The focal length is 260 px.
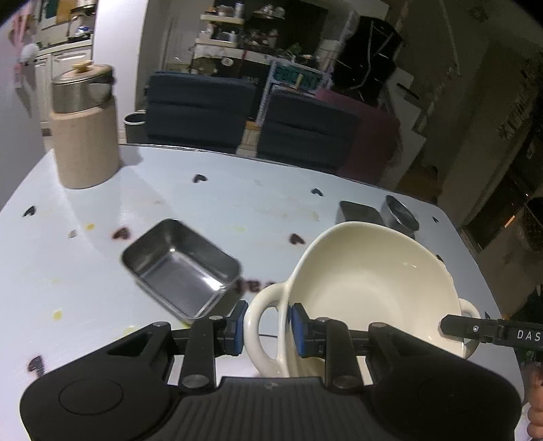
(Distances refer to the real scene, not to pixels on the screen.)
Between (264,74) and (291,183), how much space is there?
5.104 feet

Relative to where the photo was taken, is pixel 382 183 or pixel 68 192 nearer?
pixel 68 192

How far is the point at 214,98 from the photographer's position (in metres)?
0.790

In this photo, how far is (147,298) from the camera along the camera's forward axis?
286 mm

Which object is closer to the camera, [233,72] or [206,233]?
[206,233]

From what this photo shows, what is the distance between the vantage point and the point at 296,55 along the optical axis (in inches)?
66.41

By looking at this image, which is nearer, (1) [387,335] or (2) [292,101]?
(1) [387,335]

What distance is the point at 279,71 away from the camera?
1.689m

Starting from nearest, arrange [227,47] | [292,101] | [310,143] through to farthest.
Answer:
[292,101]
[310,143]
[227,47]

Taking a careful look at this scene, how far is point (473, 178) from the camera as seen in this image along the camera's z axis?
6.794 feet

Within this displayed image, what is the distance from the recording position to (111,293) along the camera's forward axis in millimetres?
272

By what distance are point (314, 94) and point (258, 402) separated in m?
2.090

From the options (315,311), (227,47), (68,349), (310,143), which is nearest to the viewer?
(315,311)

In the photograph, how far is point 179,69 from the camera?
1.922 m

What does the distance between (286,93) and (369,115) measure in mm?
1218

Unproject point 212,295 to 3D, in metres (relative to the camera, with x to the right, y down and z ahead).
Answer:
(-0.077, 0.097, 0.317)

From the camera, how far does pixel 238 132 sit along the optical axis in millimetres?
885

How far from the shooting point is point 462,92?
186.9cm

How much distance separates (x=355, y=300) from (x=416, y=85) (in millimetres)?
2285

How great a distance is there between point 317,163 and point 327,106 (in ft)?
0.803

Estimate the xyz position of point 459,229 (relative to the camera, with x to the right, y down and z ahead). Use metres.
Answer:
(2.059, 0.032, 2.258)

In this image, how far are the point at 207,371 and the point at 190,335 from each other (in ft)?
0.083

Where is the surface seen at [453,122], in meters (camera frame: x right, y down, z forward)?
(1.977, -1.142, 2.145)
